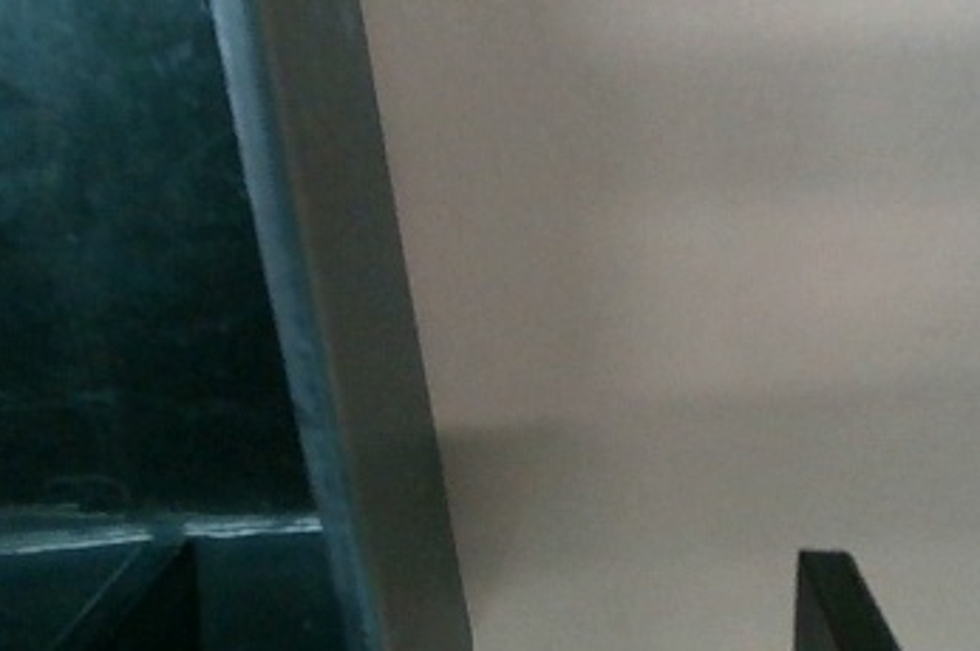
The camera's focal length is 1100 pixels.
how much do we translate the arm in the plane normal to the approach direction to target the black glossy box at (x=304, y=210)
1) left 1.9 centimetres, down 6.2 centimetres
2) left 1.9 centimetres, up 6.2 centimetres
2
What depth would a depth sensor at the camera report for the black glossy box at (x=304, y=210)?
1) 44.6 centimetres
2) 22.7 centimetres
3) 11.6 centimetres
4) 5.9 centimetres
3
